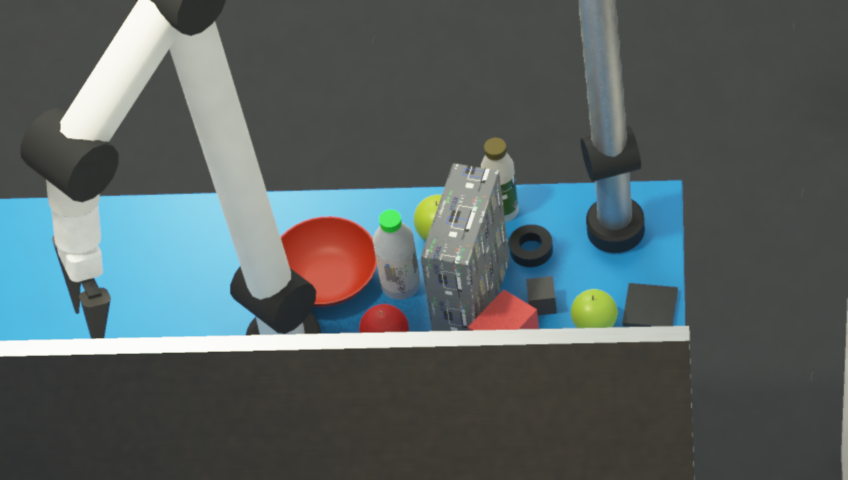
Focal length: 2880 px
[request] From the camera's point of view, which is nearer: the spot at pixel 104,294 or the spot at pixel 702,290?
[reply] The spot at pixel 104,294.
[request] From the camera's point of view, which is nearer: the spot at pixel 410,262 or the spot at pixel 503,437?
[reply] The spot at pixel 503,437.
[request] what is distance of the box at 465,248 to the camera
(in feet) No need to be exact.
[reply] 12 ft.
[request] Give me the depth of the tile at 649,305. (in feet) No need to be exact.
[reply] 13 ft.
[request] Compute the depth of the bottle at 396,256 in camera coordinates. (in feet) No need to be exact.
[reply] 13 ft.
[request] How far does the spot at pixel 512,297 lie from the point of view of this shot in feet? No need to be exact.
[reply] 13 ft.
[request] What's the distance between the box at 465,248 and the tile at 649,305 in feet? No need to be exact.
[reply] 1 ft.
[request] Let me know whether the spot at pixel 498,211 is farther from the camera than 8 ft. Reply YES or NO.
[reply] YES.
